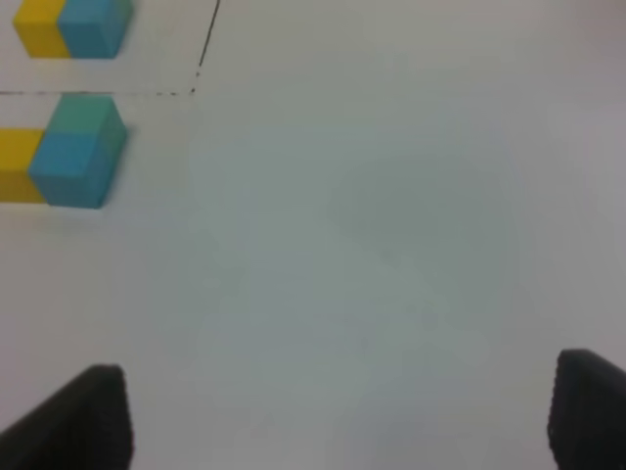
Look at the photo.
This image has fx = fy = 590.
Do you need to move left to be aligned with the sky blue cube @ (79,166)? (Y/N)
Y

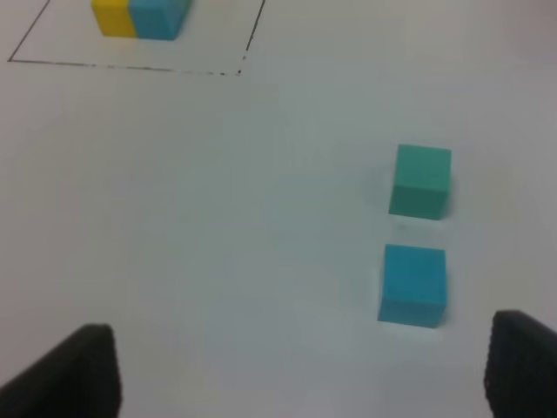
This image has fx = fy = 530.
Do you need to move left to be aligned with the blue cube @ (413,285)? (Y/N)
N

